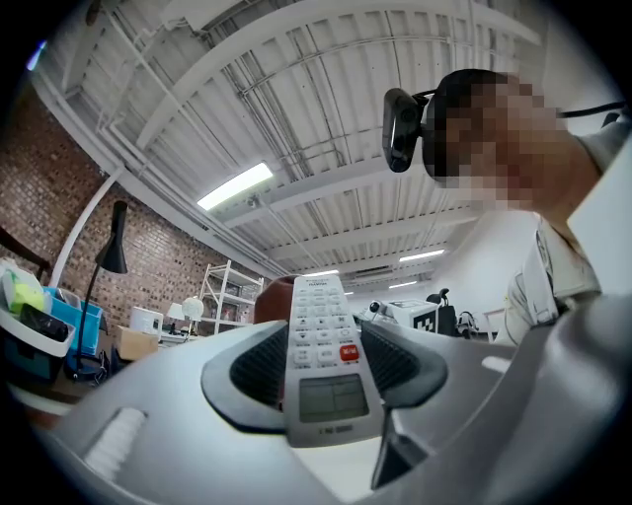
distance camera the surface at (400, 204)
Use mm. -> Somewhere near 2618 mm.
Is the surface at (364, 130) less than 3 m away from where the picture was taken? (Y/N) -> Y
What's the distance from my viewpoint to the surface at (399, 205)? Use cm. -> About 264.2 cm from the camera.
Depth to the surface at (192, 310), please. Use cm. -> Close to 67.8 cm.
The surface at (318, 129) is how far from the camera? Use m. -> Roughly 1.522 m.
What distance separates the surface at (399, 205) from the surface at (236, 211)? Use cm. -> Close to 300.5 cm.
